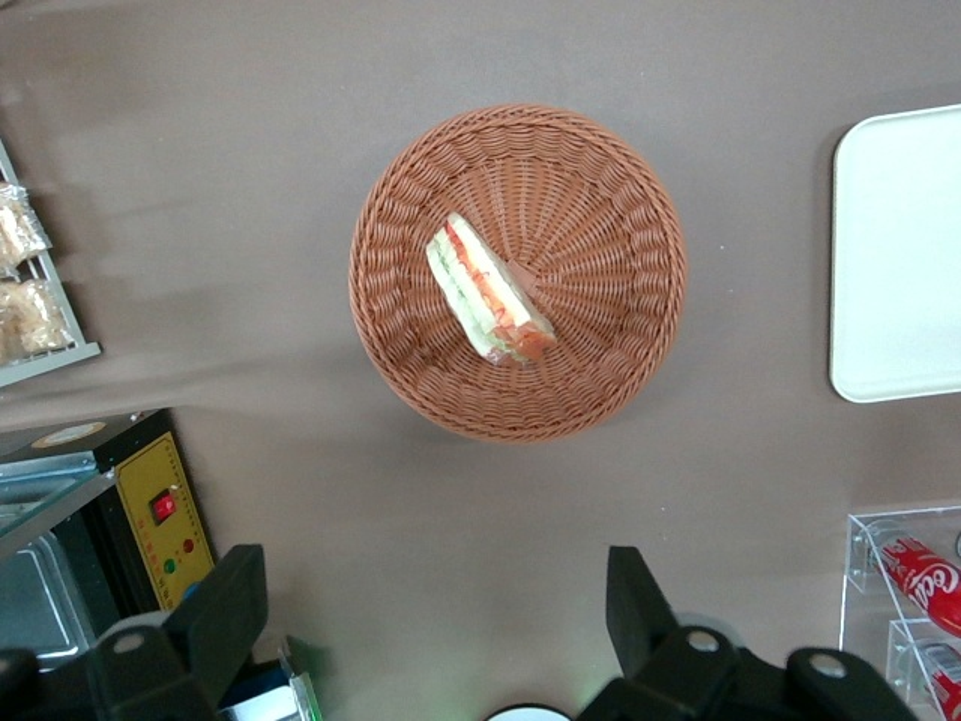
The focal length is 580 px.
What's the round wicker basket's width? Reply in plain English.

Probably around 11.4 inches.

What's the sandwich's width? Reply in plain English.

Probably around 2.2 inches.

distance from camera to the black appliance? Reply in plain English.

The black appliance sits about 21.4 inches away.

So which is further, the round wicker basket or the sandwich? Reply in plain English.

I think the round wicker basket.

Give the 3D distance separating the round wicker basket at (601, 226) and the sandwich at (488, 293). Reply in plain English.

5.7 inches

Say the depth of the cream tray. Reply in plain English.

It's 21.3 inches away.

